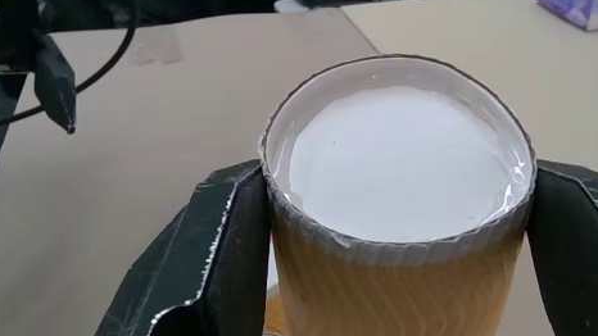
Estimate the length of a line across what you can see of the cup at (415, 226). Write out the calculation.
Real span ≈ 4.7 cm
Opposite edges: (273, 226), (524, 226)
Span in pixels = 524 − 273 = 251 px
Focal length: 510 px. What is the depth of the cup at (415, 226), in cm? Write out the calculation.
Distance from the camera = focal length × real span ÷ span in pixels = 510 × 4.7 ÷ 251 = 9.5 cm
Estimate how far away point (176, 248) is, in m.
0.066
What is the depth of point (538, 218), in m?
0.098
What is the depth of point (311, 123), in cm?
11.1
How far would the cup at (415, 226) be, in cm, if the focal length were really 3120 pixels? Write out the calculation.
Distance from the camera = focal length × real span ÷ span in pixels = 3120 × 4.7 ÷ 251 = 58.4 cm
